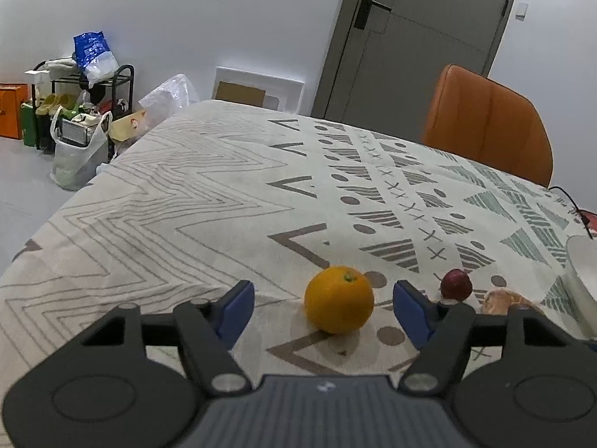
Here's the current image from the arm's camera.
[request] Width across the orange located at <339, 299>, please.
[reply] 3.7 centimetres
